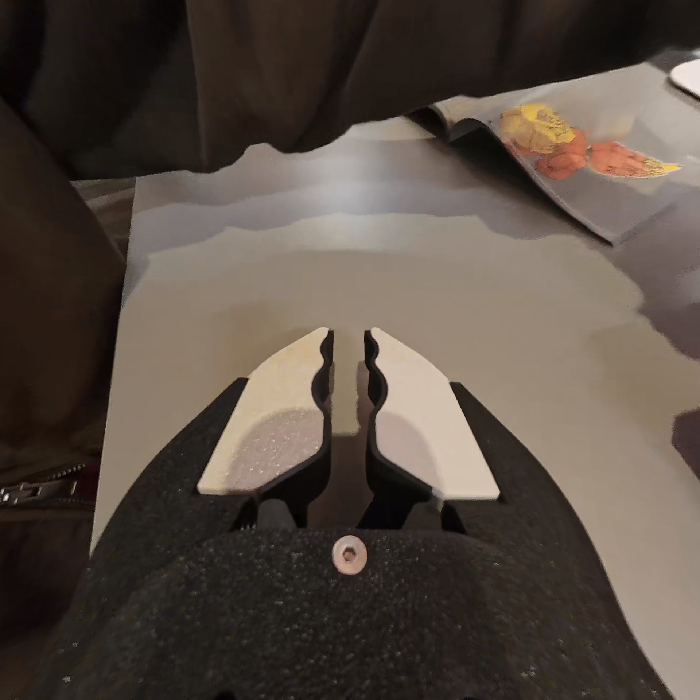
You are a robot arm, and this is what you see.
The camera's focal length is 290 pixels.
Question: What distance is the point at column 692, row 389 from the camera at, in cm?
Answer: 16.5 cm

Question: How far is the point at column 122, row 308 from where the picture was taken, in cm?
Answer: 23.9 cm

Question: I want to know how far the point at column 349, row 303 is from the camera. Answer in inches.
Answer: 8.6 in

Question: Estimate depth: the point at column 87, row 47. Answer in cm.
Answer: 14.0 cm

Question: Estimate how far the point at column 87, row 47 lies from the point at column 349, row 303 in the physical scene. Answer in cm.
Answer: 18.4 cm

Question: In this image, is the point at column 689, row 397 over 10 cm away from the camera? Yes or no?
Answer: Yes

